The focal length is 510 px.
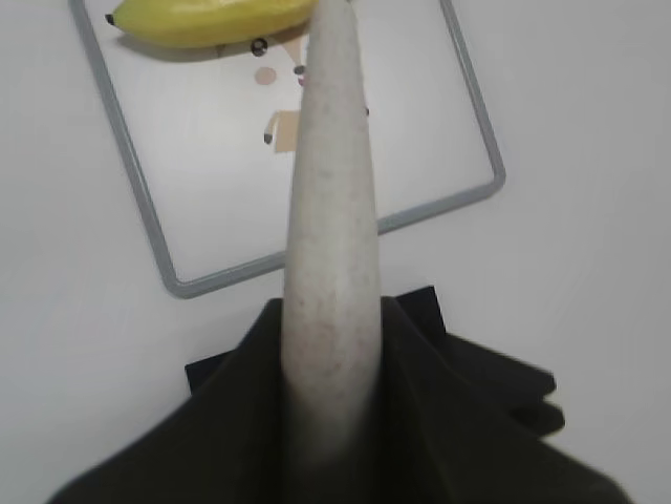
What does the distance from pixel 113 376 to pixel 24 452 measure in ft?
0.199

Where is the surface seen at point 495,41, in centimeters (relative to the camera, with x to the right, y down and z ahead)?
(10.5, -12.7, 34.5)

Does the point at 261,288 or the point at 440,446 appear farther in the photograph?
the point at 261,288

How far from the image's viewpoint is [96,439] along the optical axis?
292mm

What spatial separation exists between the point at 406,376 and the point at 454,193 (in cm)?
25.9

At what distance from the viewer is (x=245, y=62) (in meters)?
0.310

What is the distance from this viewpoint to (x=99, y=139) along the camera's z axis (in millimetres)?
299

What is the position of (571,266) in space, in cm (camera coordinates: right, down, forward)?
(15.8, 2.3, 34.9)

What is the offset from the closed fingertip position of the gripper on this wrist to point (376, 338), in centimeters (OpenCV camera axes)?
(0.8, -0.7, -3.3)

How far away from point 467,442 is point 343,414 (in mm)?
22

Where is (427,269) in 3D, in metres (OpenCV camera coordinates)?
(0.058, 0.024, 0.331)

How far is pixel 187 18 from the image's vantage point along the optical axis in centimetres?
27.6

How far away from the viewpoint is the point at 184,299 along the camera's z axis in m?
0.304

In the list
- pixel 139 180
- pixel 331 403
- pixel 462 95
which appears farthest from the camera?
pixel 462 95

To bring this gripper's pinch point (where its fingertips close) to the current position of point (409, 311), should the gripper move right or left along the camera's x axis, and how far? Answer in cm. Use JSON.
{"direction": "right", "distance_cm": 4.7}

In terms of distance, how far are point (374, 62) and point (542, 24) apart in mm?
123

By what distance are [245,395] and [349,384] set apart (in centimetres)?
1.6

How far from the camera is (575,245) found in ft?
1.148

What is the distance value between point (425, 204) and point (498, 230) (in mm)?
55

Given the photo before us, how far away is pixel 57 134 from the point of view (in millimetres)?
295

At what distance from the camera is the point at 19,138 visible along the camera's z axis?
0.956ft

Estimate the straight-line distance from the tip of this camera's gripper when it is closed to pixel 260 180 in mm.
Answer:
201

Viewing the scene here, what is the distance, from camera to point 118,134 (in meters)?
0.298

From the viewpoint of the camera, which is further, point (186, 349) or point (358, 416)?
point (186, 349)

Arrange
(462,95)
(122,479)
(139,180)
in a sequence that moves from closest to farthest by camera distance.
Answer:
(122,479) → (139,180) → (462,95)

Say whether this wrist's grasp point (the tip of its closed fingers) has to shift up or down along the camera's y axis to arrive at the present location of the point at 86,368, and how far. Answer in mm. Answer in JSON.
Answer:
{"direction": "down", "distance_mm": 51}

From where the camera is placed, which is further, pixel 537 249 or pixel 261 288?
pixel 537 249
